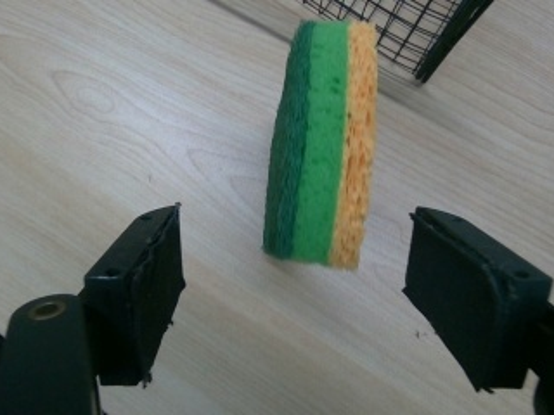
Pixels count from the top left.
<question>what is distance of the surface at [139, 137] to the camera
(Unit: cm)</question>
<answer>21.1 centimeters.</answer>
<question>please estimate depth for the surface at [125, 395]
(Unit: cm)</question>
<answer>18.5 centimeters.</answer>
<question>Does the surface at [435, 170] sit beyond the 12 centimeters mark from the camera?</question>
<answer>Yes.</answer>
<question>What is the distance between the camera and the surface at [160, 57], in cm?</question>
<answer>22.1 centimeters.</answer>
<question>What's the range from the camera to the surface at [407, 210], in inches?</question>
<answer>8.1 inches.</answer>
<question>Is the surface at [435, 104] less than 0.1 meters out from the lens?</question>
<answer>No.</answer>
